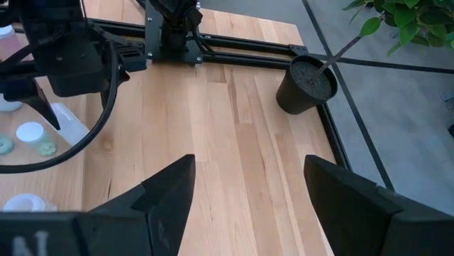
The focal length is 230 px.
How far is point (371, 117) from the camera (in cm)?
203.9
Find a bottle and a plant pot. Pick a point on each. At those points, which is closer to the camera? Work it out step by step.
Bottle: pixel (32, 134), depth ≈ 27.5 cm
Plant pot: pixel (296, 98), depth ≈ 50.9 cm
Depths: 27.5 < 50.9
Closer: bottle
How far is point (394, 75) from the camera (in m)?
2.489
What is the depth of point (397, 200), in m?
0.063
